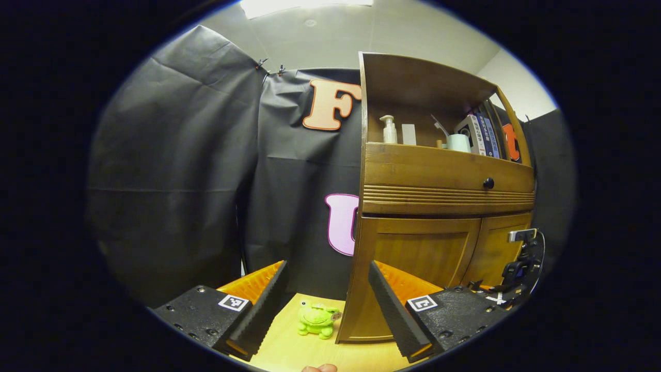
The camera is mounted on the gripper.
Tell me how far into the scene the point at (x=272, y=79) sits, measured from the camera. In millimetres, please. Close to 655 mm.
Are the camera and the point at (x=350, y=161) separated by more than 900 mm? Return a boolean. false
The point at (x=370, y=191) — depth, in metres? 0.29 m.
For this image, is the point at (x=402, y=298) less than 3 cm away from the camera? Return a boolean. false
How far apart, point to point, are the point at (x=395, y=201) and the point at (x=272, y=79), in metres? approx 0.88 m
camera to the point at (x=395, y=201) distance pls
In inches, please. That's 11 in.
